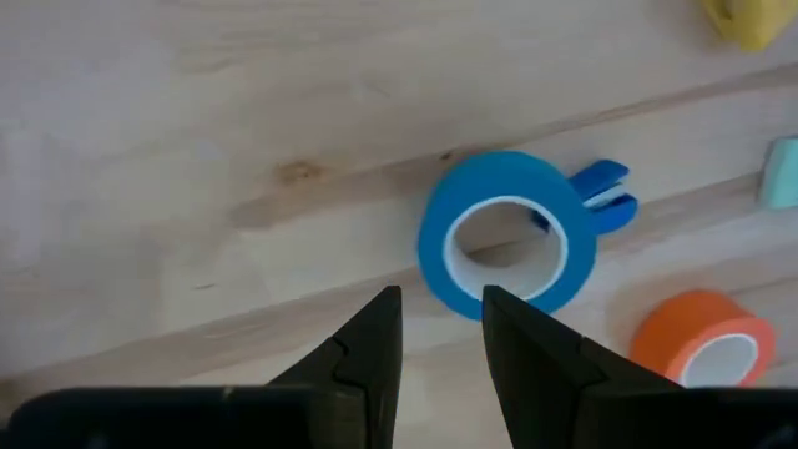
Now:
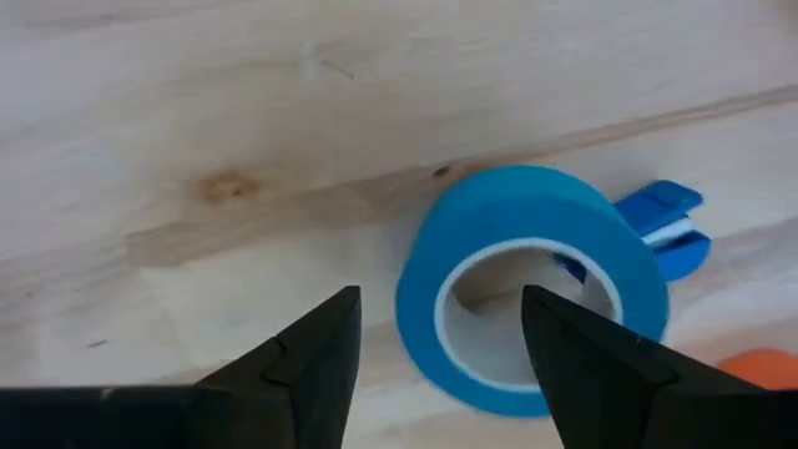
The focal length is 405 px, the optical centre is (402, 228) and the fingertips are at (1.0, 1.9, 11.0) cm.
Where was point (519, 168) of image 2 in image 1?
[500, 154]
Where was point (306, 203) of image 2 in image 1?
[353, 182]
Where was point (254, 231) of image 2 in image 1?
[318, 202]
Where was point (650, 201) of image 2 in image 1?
[594, 175]
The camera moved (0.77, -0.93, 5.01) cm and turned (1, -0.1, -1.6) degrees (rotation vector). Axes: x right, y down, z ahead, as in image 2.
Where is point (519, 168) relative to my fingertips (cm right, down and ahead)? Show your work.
Match in image 1: (500, 154)
Lens distortion: small
Corrected for the turn = (500, 154) rotated by (-1, 0.1, 1.6) degrees = (502, 164)
Parallax in x = 502 − 519 = -17 px
Pixels from centre = 502 − 402 = 100 px
Depth = (focal length × move right − pixels from centre × move ahead) / parallax = (405 × 0.77 − 100 × 5.01) / (-17) = (311.85 − 501) / (-17) = -189.15 / (-17) = 11.1 cm
Right of the camera = (x − centre x) × depth / focal length = (519 − 402) × 11.1 / 405 = 3.2 cm
Down from the camera = (y − centre y) × depth / focal length = (168 − 228) × 11.1 / 405 = -1.6 cm
From the fingertips = (right, down, depth) − fingertips = (3.2, -1.6, 11.1) − (1.0, 1.9, 11.0) = (2.2, -3.5, 0.1) cm
If I closed now, would that point be between the fingertips? no
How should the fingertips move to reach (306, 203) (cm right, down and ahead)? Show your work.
Match in image 1: (353, 182)
Lens distortion: small
Corrected for the turn = (353, 182) rotated by (-1, 0.1, 1.6) degrees = (355, 188)
Parallax in x = 355 − 306 = 49 px
Pixels from centre = 355 − 402 = -47 px
Depth = (focal length × move right − pixels from centre × move ahead) / parallax = (405 × 0.77 − (-47) × 5.01) / 49 = (311.85 − (-235.47)) / 49 = 547.32 / 49 = 11.2 cm
Right of the camera = (x − centre x) × depth / focal length = (306 − 402) × 11.2 / 405 = -2.7 cm
Down from the camera = (y − centre y) × depth / focal length = (203 − 228) × 11.2 / 405 = -0.7 cm
From the fingertips = (right, down, depth) − fingertips = (-2.7, -0.7, 11.2) − (1.0, 1.9, 11.0) = (-3.7, -2.6, 0.2) cm
If I closed now, would that point be between the fingertips? no
